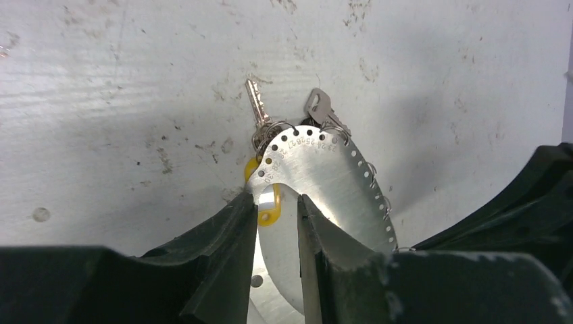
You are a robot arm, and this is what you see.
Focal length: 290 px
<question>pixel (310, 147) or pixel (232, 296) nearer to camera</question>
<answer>Pixel (232, 296) is in front.</answer>
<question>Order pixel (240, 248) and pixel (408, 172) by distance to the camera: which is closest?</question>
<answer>Pretty sure it's pixel (240, 248).</answer>
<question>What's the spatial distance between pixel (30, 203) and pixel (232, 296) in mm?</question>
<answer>About 117 millimetres.</answer>
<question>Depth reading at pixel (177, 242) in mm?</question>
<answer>It's roughly 83 millimetres from the lens.</answer>
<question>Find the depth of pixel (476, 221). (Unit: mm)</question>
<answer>Close to 203 millimetres.</answer>
